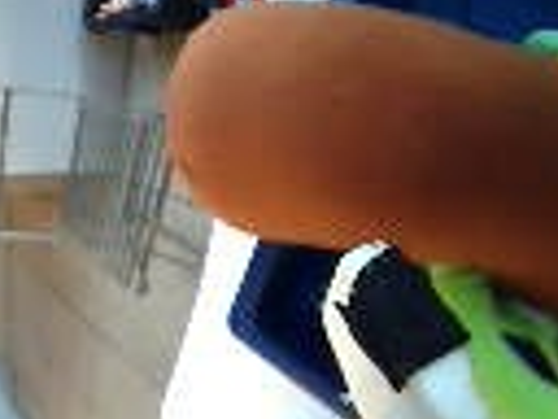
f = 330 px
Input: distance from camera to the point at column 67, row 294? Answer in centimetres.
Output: 169.1 cm.
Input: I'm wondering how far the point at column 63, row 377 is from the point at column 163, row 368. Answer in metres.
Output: 1.117 m.
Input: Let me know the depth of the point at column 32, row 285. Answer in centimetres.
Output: 188.5 cm.
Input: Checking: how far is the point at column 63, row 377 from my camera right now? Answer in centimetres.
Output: 177.4 cm.
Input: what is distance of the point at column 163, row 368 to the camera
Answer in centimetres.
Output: 136.9 cm.
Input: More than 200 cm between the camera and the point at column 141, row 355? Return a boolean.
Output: False
